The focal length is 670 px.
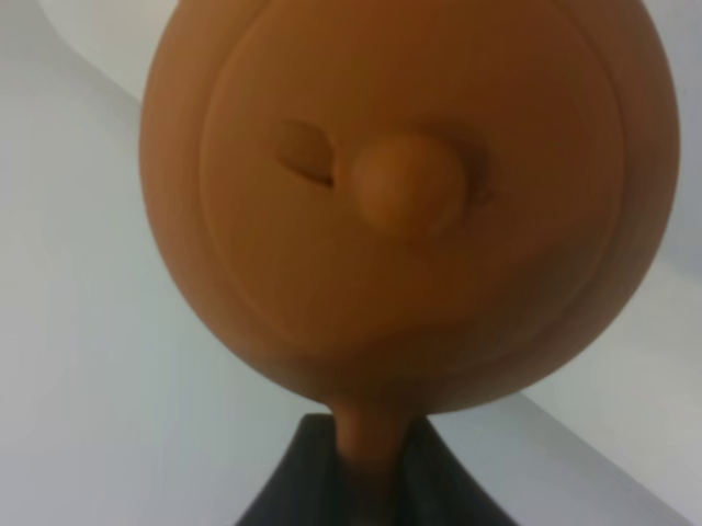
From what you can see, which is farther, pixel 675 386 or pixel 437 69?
pixel 675 386

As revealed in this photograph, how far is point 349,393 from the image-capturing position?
0.317 feet

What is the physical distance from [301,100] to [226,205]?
18 millimetres

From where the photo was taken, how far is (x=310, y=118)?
86mm

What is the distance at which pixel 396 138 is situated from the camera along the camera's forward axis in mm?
84

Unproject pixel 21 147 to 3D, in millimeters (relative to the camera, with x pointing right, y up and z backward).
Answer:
(-187, 64, -383)

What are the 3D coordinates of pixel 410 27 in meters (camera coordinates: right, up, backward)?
(0.008, 0.029, -0.083)

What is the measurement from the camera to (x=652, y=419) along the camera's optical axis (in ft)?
1.008

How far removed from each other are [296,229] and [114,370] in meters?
0.310

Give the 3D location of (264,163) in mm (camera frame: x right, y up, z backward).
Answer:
(-11, 13, -88)

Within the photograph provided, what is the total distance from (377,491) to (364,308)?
0.029 metres

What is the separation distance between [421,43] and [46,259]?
338 millimetres

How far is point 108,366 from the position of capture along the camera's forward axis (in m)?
0.367

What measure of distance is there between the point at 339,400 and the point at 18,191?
339mm

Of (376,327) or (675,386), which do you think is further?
(675,386)

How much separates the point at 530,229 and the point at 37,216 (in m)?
0.342

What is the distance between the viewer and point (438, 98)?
84 millimetres

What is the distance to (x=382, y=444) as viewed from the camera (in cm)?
9.8

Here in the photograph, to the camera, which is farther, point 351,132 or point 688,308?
point 688,308

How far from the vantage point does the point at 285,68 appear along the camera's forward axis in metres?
0.085

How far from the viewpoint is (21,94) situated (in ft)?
1.262
